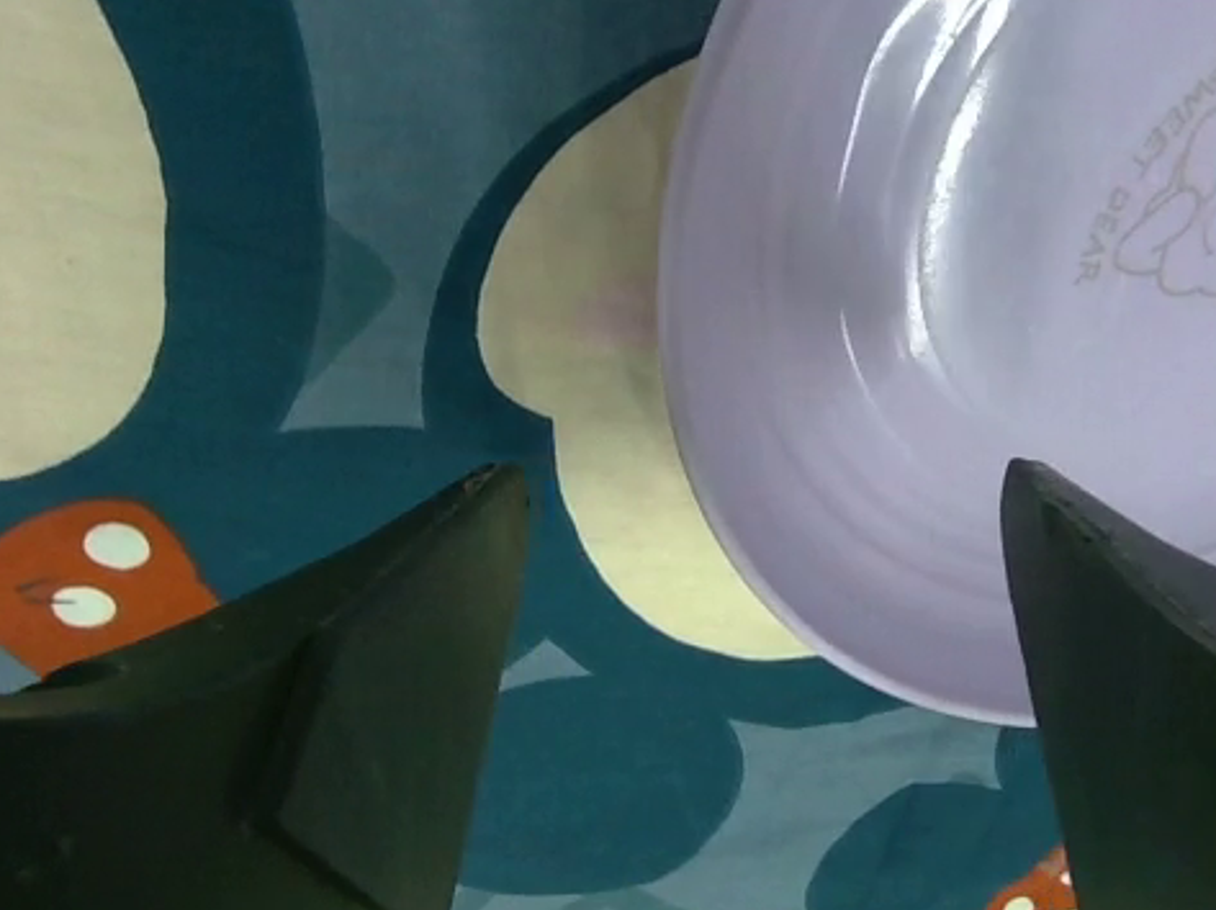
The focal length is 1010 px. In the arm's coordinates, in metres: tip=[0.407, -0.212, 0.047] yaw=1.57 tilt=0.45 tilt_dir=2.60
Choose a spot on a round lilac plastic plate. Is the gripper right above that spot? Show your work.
Round lilac plastic plate: pixel (1119, 145)
Spot straight below the gripper: (743, 448)
Error right in the image ≈ 0.063 m
Error up in the image ≈ 0.041 m
Image right, in the arm's axes = (cos(yaw), sin(yaw)) = (cos(1.57), sin(1.57)) = (0.001, 1.000)
Image up, in the arm's axes = (-sin(yaw), cos(yaw)) = (-1.000, 0.001)
Move = error right × image right + error up × image up = 0.063 × (0.001, 1.000) + 0.041 × (-1.000, 0.001) = (-0.041, 0.063) m
Target = tip + move = (0.407, -0.212) + (-0.041, 0.063) = (0.366, -0.149) m
Distance to move = √((-0.041)² + 0.063²) = 0.075 m
Lined up (within 0.02 m)? 0.075 ≥ 0.02, so no
